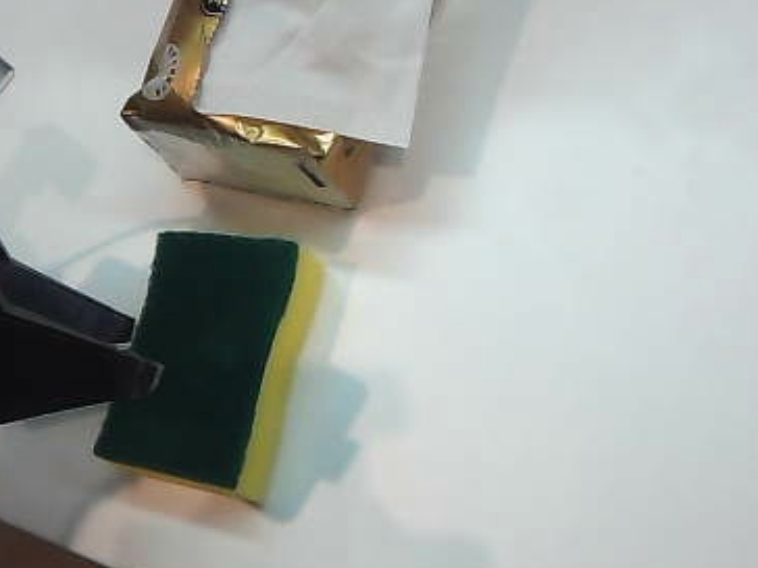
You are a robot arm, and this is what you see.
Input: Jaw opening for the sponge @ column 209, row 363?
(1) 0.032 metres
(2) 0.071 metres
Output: (2)
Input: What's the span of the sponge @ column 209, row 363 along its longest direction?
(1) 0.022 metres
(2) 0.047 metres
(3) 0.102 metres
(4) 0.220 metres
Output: (3)
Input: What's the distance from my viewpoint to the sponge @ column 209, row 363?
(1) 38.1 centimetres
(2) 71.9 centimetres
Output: (1)
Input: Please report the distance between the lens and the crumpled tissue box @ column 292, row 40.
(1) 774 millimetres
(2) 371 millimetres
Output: (2)
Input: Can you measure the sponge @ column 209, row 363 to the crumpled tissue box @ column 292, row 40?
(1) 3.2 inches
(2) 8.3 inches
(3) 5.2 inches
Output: (3)
